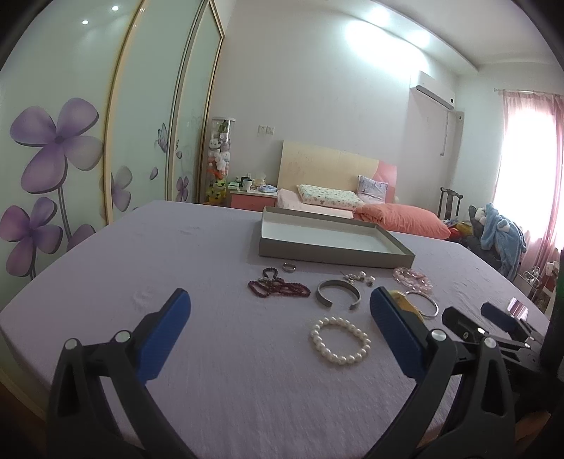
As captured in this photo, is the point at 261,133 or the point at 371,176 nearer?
the point at 261,133

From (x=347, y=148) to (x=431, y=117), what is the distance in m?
1.539

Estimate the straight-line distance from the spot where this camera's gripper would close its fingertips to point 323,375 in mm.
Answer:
120

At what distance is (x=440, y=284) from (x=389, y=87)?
2817mm

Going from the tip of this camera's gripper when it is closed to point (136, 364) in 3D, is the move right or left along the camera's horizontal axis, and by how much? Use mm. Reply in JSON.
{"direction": "left", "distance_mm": 52}

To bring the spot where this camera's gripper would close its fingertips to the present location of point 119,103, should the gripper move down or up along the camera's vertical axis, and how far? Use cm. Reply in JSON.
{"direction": "up", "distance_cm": 61.2}

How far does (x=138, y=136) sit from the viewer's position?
3.022 ft

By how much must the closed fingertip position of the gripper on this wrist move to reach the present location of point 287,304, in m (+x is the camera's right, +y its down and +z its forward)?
(0.008, 0.061, 0.140)

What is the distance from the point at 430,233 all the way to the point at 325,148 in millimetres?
1474

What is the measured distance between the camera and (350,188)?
2449 mm

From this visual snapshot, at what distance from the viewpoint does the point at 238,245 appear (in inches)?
15.88

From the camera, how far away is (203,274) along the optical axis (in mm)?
298

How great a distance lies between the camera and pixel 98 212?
65.4 centimetres

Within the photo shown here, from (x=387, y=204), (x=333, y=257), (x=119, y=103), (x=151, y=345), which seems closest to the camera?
(x=151, y=345)

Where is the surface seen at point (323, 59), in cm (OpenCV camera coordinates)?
(49.4, -201.6, 193.0)

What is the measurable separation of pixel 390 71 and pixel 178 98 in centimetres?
257.5

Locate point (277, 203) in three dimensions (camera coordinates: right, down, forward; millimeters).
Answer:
(-34, -258, 2069)

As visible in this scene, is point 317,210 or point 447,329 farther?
point 317,210

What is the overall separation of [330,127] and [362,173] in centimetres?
66.1

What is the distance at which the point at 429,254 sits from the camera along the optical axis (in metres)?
0.517

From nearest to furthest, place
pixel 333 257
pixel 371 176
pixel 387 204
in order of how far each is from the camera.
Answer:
pixel 333 257 → pixel 387 204 → pixel 371 176

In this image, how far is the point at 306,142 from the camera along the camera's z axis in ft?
7.547

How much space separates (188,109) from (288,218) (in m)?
1.615

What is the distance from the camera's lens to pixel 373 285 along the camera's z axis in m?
0.337

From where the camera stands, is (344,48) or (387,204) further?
(344,48)

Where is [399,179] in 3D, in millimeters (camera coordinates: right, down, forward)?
(1578, -687, 2545)

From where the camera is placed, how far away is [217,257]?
0.349 m
